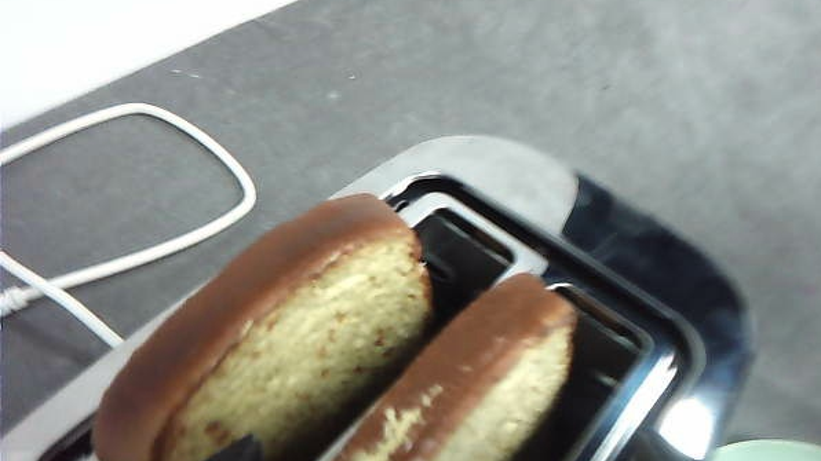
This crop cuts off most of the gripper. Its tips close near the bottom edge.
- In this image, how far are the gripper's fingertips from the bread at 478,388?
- Around 21 mm
